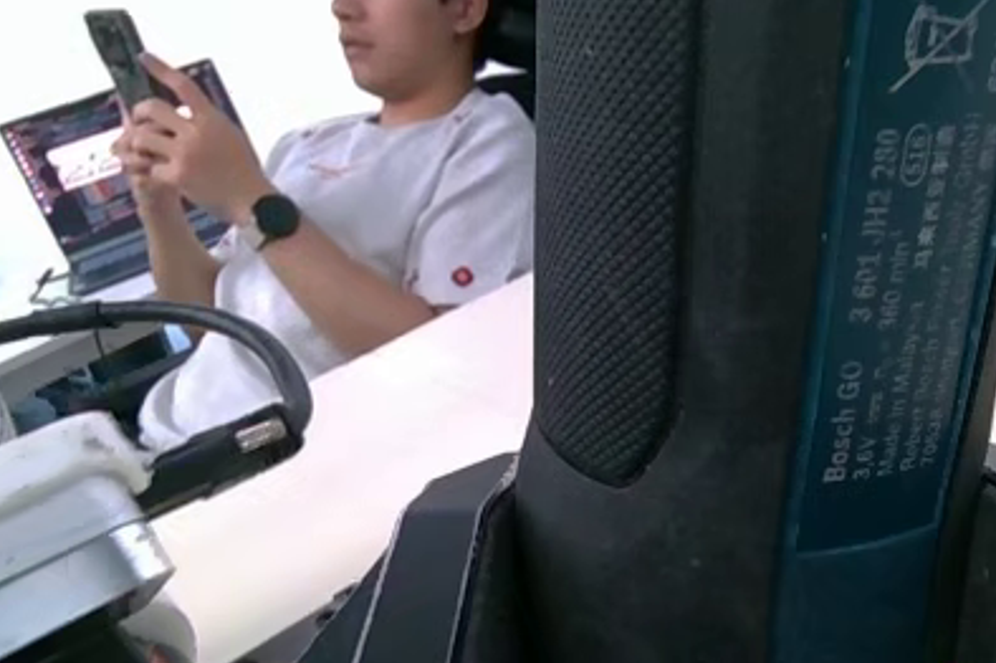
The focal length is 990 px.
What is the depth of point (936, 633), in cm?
7.8
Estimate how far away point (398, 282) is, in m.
0.977
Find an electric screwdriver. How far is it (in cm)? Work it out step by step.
Pixel: (749, 464)
Edges: (534, 410), (986, 429)
Size in the image = sqrt((986 - 534)**2 + (429 - 410)**2) = 452 px
Real size ~ 3.3 cm
Depth = focal length * real size / size in the image = 990 * 3.3 / 452 = 7.2 cm
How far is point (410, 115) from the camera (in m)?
1.073
